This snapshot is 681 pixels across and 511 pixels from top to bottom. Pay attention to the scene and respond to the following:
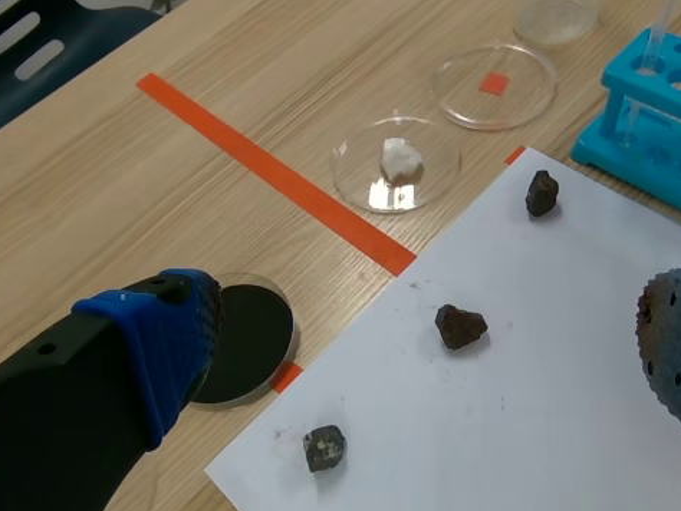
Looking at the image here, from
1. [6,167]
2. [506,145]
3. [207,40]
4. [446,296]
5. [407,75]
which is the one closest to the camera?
[446,296]

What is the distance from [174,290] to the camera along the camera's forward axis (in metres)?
0.101

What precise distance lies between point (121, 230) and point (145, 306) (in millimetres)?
359

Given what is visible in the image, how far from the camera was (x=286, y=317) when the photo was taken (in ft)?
1.131

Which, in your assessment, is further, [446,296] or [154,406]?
[446,296]

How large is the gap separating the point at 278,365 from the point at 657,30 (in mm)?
281

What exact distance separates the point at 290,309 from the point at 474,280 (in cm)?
11.5

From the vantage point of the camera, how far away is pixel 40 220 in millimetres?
448

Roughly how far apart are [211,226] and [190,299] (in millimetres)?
314

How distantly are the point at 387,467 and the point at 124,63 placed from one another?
0.445 m

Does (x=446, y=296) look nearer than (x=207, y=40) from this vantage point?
Yes

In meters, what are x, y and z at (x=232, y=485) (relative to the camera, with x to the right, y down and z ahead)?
(-0.058, 0.124, 0.298)

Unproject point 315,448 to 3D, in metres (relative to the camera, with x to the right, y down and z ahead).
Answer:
(-0.012, 0.097, 0.277)

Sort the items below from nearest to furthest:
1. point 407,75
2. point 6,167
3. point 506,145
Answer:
point 506,145, point 407,75, point 6,167

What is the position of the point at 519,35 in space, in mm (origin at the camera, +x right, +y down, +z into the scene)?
(145, -178, 459)

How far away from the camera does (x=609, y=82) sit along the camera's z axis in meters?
0.317

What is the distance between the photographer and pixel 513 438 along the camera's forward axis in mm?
281

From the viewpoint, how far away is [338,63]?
1.588 feet

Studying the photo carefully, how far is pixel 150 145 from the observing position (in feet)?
1.549

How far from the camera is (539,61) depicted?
17.20 inches

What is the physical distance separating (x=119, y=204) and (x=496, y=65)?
12.13 inches

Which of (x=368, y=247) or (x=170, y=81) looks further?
(x=170, y=81)

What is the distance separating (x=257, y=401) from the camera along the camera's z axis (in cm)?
32.4
